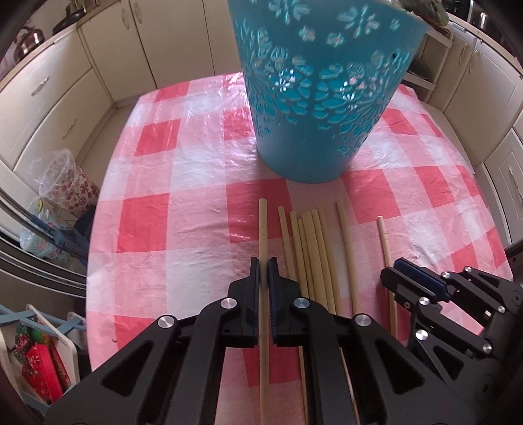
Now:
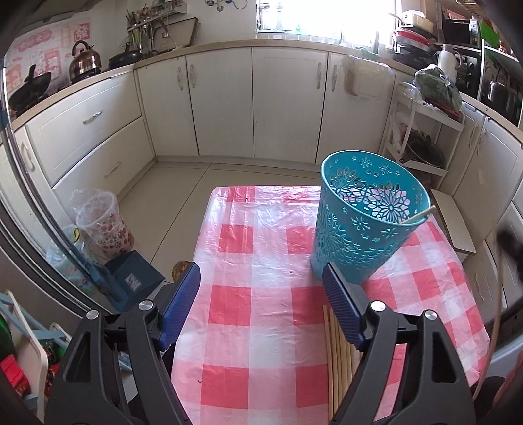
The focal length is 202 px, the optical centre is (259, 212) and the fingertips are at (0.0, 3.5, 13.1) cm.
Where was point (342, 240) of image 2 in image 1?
[271, 64]
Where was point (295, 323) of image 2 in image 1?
[232, 240]
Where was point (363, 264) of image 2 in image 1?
[331, 114]
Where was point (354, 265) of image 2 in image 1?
[313, 119]
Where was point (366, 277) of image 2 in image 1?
[346, 158]
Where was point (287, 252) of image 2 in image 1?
[223, 138]
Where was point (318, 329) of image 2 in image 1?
[274, 248]
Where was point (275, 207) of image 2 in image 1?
[212, 94]
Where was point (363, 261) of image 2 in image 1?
[327, 106]
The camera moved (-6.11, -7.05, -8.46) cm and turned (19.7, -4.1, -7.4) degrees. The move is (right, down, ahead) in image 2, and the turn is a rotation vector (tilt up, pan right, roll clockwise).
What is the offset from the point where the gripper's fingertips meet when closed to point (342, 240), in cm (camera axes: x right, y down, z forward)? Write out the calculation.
Match in image 1: (271, 64)
Lens distortion: too large to triangulate
Depth by eye ≈ 18.9 cm
Right of the camera ≈ 8.2 cm
Down from the camera ≈ 2.8 cm
Offset = (right, down, depth) − fingertips = (8.2, 2.8, 18.9) − (0.0, 3.5, 13.1) = (8.2, -0.7, 5.8) cm
Is that point where the fingertips would close? no
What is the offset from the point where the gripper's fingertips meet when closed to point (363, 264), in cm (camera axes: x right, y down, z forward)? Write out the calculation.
Match in image 1: (331, 114)
Lens distortion: too large to triangulate
Depth by eye ≈ 19.4 cm
Right of the camera ≈ 11.4 cm
Down from the camera ≈ 5.7 cm
Offset = (right, down, depth) − fingertips = (11.4, 5.7, 19.4) − (0.0, 3.5, 13.1) = (11.4, 2.2, 6.3) cm
Is that point where the fingertips would close? no
